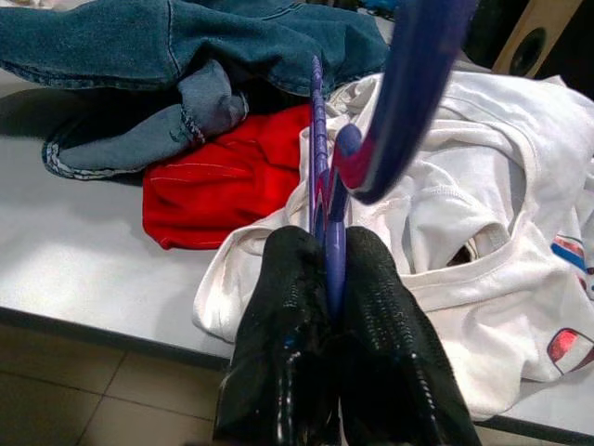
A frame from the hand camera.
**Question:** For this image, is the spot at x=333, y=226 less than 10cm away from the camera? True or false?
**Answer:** true

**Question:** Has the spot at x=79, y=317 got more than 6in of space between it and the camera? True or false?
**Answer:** true

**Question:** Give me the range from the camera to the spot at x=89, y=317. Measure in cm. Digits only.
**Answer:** 19.8

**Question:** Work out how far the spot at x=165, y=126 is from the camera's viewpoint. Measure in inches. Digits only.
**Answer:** 10.4

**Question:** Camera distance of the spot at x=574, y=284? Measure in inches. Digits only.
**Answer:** 9.9

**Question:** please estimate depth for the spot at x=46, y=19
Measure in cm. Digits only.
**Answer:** 22.6

